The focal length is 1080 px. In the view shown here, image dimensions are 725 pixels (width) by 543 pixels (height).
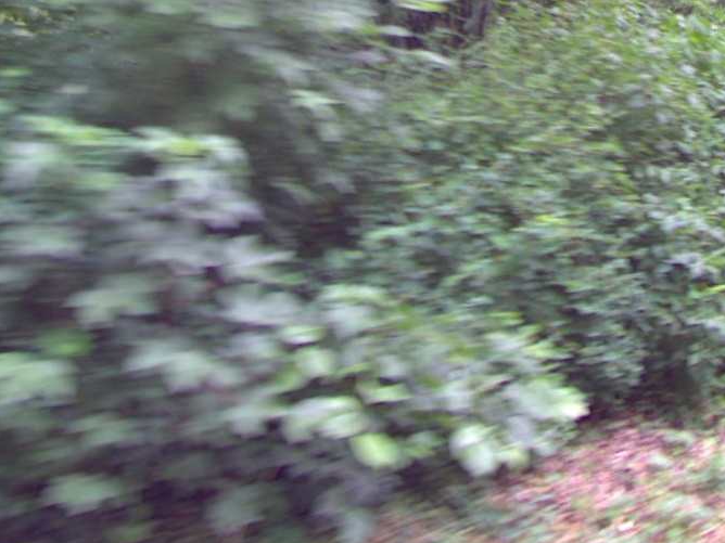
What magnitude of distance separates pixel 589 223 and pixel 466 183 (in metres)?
0.57

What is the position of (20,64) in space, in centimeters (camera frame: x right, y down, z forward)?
(-103, -60, 317)

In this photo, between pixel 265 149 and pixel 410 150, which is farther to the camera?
pixel 410 150

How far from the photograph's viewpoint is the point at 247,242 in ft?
13.5

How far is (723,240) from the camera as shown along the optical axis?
523cm

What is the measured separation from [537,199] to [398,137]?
2.00 feet

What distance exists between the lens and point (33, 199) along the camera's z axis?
110 inches

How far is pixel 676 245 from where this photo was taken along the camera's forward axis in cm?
482

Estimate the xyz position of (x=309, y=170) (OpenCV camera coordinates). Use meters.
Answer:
(-0.20, -0.36, 3.97)

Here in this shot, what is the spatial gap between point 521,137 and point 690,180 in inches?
33.3

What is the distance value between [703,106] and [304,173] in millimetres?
2425

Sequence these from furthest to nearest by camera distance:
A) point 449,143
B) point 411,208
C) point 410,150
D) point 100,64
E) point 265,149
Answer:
point 410,150
point 449,143
point 411,208
point 265,149
point 100,64

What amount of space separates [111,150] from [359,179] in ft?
3.72

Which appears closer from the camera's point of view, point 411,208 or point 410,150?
point 411,208

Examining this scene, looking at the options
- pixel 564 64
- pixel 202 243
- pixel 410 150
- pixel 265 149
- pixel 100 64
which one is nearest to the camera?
pixel 100 64

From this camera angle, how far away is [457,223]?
4050 millimetres

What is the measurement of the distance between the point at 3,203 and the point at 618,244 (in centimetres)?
283

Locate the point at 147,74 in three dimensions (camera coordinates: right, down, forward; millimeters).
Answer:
(-657, -576, 3220)

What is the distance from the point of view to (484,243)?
440 centimetres

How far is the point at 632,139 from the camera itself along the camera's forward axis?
5008 mm

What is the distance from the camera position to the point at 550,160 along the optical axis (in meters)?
4.54

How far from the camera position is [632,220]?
4890mm

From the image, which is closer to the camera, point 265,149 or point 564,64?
point 265,149
